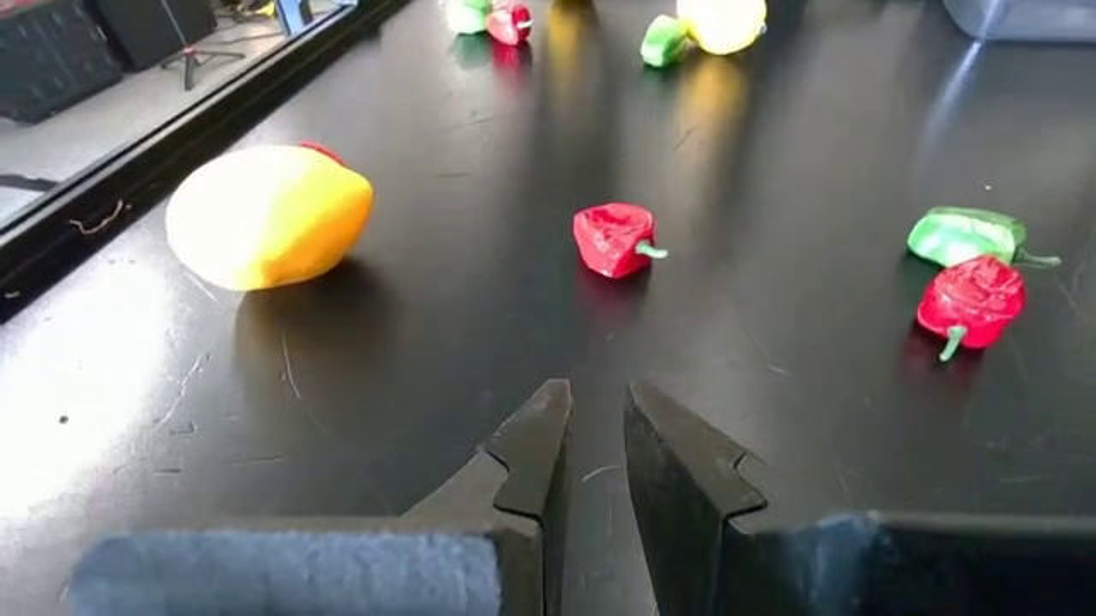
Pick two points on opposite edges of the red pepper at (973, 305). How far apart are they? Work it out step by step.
True size ≈ 3.0 cm
Edges: (952, 267), (994, 341)
Size in pixels = √((994 - 952)² + (341 - 267)²) = 85 px
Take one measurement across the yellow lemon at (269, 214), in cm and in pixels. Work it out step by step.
True size ≈ 5.8 cm
Edges: (269, 146), (269, 286)
Size in pixels = 286 - 146 = 140 px
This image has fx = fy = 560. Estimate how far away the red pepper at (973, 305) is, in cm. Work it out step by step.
Depth = focal length × true size / size in pixels = 560 × 3.0 / 85 = 19.8 cm
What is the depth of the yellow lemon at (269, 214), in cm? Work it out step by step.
Depth = focal length × true size / size in pixels = 560 × 5.8 / 140 = 23.2 cm
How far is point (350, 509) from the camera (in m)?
0.173
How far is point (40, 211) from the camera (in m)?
0.277
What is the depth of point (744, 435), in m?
0.183
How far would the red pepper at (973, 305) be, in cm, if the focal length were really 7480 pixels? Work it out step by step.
Depth = focal length × true size / size in pixels = 7480 × 3.0 / 85 = 264.0 cm
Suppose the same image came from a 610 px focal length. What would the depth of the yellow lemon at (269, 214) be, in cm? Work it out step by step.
Depth = focal length × true size / size in pixels = 610 × 5.8 / 140 = 25.3 cm
